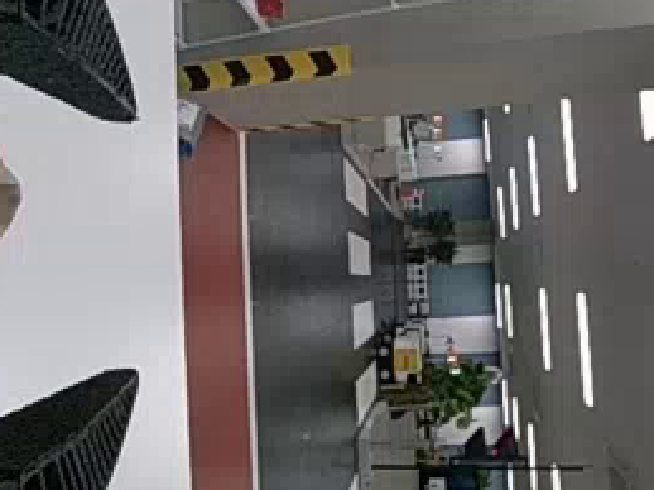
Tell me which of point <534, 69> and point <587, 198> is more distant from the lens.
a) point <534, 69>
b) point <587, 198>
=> b)
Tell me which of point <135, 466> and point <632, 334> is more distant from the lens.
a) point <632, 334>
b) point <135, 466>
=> a)
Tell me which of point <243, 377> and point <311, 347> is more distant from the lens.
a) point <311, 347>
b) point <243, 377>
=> a)
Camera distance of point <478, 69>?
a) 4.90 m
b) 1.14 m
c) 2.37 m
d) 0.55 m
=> c)
